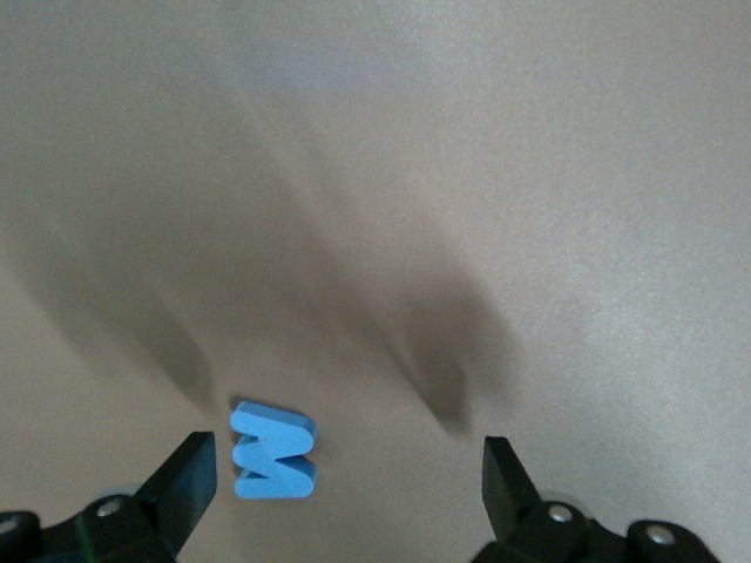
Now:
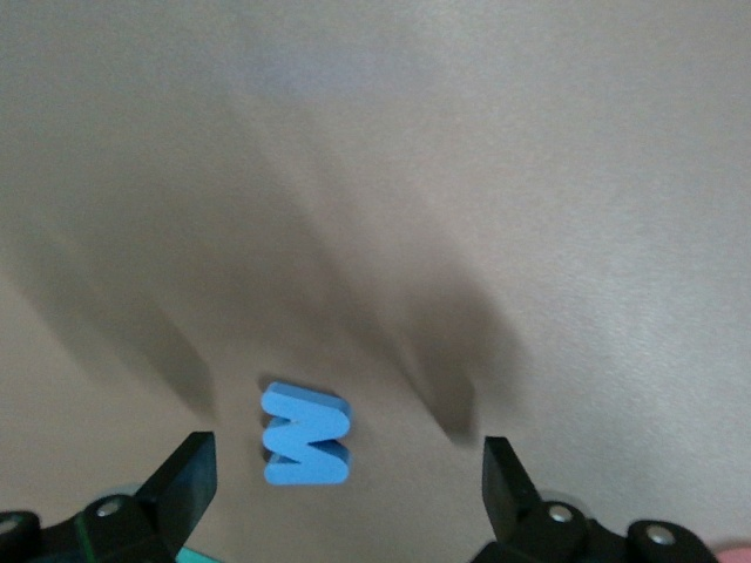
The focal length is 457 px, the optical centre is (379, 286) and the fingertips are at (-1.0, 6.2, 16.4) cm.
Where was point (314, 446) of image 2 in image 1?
[281, 462]
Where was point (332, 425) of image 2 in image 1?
[298, 442]
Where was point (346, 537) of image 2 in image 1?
[315, 547]
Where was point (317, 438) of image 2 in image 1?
[284, 454]
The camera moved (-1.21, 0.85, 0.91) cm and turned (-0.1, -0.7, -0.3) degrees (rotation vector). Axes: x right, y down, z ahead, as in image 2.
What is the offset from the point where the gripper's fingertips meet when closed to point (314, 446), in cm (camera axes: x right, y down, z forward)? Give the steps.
Match in image 1: (281, 462)
Lens distortion: small
Without the rotation = (281, 462) rotated by (0.1, 0.7, 0.3) degrees = (286, 460)
Parallax in x = 286 - 314 = -28 px
Pixels from centre = 286 - 379 = -93 px
Depth = (focal length * move right - pixels from centre * move ahead) / parallax = (457 * (-1.21) - (-93) * 0.91) / (-28) = (-552.97 - (-84.63)) / (-28) = -468.34 / (-28) = 16.7 cm
Right of the camera = (x - centre x) * depth / focal length = (314 - 379) * 16.7 / 457 = -2.4 cm
Down from the camera = (y - centre y) * depth / focal length = (446 - 286) * 16.7 / 457 = 5.8 cm
Offset = (right, down, depth) - fingertips = (-2.4, 5.8, 16.7) - (-1.0, 6.2, 16.4) = (-1.4, -0.4, 0.3) cm
Between the fingers? yes
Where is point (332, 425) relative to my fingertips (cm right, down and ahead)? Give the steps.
Match in image 1: (298, 442)
Lens distortion: small
Without the rotation = (298, 442) rotated by (0.1, 0.7, 0.3) degrees = (303, 440)
Parallax in x = 303 - 332 = -29 px
Pixels from centre = 303 - 379 = -76 px
Depth = (focal length * move right - pixels from centre * move ahead) / parallax = (457 * (-1.21) - (-76) * 0.91) / (-29) = (-552.97 - (-69.16)) / (-29) = -483.81 / (-29) = 16.7 cm
Right of the camera = (x - centre x) * depth / focal length = (332 - 379) * 16.7 / 457 = -1.7 cm
Down from the camera = (y - centre y) * depth / focal length = (425 - 286) * 16.7 / 457 = 5.1 cm
Offset = (right, down, depth) - fingertips = (-1.7, 5.1, 16.7) - (-1.0, 6.2, 16.4) = (-0.7, -1.1, 0.3) cm
Between the fingers? maybe
